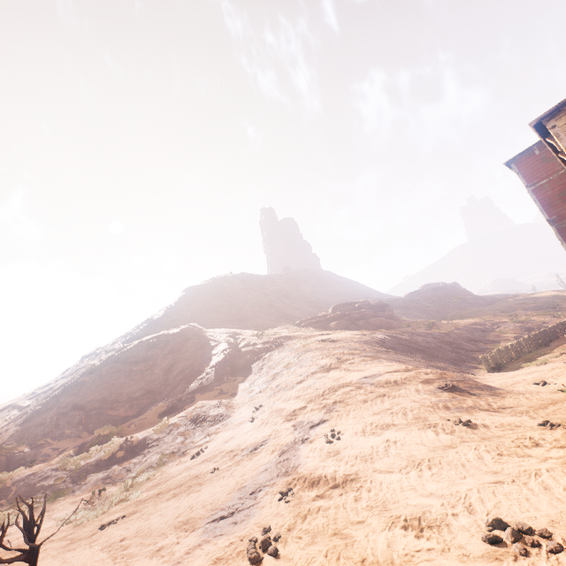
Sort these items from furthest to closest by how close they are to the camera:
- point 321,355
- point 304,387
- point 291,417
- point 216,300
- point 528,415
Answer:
point 216,300, point 321,355, point 304,387, point 291,417, point 528,415

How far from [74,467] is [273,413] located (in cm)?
1148

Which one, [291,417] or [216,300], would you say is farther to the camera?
[216,300]

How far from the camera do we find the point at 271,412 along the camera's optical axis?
1315cm

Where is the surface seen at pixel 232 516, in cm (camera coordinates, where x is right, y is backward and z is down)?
(-118, -654, 541)

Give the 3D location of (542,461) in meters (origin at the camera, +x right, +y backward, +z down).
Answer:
(5.00, -5.45, 3.43)

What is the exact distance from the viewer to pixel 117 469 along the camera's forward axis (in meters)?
13.9

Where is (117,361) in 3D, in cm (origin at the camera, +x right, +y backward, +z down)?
(-1556, -2656, 735)

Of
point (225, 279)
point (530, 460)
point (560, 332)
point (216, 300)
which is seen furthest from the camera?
point (225, 279)

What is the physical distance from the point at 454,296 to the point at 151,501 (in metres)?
64.0

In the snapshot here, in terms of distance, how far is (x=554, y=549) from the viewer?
3.41m

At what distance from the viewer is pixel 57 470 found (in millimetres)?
15102

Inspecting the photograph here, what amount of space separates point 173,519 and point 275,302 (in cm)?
4133

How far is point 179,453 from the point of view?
13.4 meters

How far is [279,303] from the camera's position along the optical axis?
48938 millimetres

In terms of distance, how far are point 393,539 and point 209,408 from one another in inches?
550

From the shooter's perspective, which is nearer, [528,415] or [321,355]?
[528,415]

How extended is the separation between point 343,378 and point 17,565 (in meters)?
12.1

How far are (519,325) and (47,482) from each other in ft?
132

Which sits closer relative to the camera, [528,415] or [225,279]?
[528,415]

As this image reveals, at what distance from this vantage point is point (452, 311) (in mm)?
51969

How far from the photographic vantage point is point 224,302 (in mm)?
41312

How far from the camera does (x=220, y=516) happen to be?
262 inches
